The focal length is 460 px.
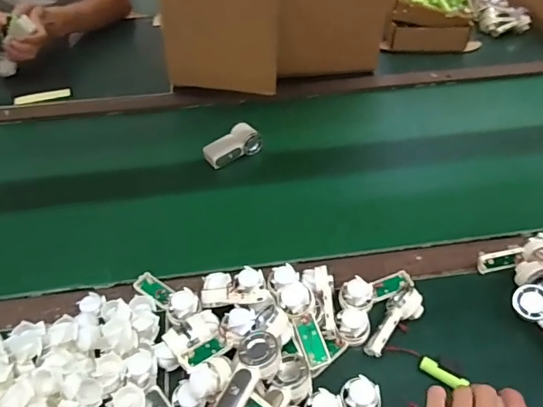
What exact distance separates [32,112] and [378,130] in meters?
0.67

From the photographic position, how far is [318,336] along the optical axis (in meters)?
0.49

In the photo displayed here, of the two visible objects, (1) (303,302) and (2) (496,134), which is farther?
(2) (496,134)

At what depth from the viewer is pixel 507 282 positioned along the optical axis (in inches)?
22.59

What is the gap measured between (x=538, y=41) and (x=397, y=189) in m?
0.50

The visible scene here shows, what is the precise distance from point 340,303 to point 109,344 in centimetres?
26.0

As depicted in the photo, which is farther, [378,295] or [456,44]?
[456,44]

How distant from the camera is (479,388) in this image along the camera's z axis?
42.2 centimetres

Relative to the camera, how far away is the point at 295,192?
2.635ft

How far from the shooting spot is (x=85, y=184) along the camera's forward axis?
0.73m

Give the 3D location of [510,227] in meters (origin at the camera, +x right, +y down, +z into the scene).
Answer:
(0.540, 0.053, 1.043)

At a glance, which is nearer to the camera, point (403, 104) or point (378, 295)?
point (378, 295)

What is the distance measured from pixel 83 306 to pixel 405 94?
28.34 inches

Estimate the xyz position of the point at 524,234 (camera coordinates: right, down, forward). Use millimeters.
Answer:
(350, 43, 642)

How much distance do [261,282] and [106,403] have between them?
0.21 metres

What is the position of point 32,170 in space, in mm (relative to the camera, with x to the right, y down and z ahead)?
(-398, -55, 770)

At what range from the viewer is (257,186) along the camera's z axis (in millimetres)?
764

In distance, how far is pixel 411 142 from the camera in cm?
95.6

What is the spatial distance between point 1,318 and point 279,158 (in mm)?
463

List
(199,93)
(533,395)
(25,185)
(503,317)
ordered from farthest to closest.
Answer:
(199,93) > (25,185) > (503,317) > (533,395)

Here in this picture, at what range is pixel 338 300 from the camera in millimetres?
551

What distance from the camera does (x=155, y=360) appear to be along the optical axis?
1.579ft

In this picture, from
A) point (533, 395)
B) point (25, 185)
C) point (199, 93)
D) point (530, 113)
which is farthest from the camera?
point (530, 113)
